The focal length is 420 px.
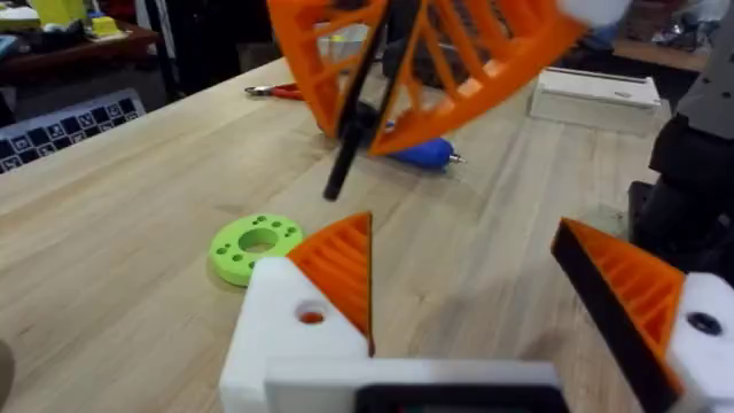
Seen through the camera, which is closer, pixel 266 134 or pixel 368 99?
pixel 266 134

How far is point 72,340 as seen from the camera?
0.330 m

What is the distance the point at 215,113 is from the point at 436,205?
41.3 centimetres

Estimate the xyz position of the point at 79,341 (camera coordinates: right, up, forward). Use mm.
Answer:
(-224, -103, 329)

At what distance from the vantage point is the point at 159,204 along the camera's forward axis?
47.7cm

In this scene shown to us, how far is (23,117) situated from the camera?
2.748 m

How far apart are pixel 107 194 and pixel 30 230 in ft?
0.270

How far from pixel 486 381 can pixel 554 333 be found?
30.6 cm

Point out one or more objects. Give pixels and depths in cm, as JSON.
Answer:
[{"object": "white angular plastic holder", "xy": [270, 343], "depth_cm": 11.1}]

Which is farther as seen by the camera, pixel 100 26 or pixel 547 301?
pixel 100 26

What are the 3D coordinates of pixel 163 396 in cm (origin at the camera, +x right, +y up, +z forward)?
(-14.2, -13.1, 29.5)

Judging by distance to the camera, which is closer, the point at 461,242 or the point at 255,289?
the point at 255,289

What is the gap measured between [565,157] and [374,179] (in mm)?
289

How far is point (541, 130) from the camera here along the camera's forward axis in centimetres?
67.6

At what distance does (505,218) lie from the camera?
0.480 m

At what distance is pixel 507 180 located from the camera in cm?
54.5

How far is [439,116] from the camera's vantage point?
0.409ft

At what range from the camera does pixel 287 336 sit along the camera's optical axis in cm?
11.3
